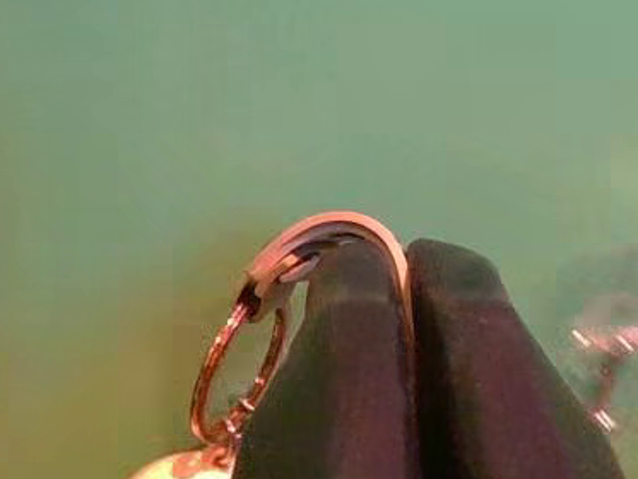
> Estimate the distance that separates the spot at x=580, y=218 and the spot at x=192, y=103.
[1] 10 cm [2] 14 cm
[1]
> Estimate the distance that separates the spot at x=402, y=103 and the spot at x=582, y=26.
[1] 6 cm [2] 4 cm
[2]
> Estimate the distance that separates the spot at x=541, y=91 and the spot at x=91, y=281.
[1] 15 cm [2] 10 cm
[2]
> Which is the closer of the two, the spot at x=36, y=59 or the spot at x=541, y=91?
[1] the spot at x=541, y=91 [2] the spot at x=36, y=59
[2]
> the camera and the spot at x=91, y=281 less than 9.6 cm apart?
[1] No [2] Yes
[1]
> Is the spot at x=580, y=218 more distant from the camera than 20 cm?
[1] No [2] Yes
[1]
> Need depth of the spot at x=192, y=103 from the camera.
[1] 12 cm [2] 8 cm [3] 25 cm [4] 17 cm
[1]
> How far into the scene is the spot at x=582, y=26, counting from the camera?
[1] 117 cm [2] 29 cm [3] 58 cm [4] 14 cm
[4]
